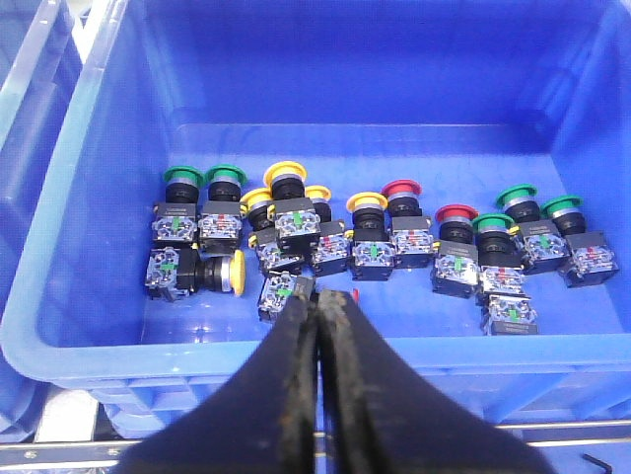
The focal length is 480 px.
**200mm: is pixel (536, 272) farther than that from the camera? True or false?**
True.

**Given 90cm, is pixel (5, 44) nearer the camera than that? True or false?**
True.

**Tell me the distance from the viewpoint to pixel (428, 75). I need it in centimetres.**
Roughly 47.5cm.

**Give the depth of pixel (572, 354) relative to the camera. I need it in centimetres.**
Roughly 23.0cm.

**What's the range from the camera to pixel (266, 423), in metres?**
Roughly 0.060m.

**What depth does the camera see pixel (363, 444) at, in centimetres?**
Roughly 6.4cm.

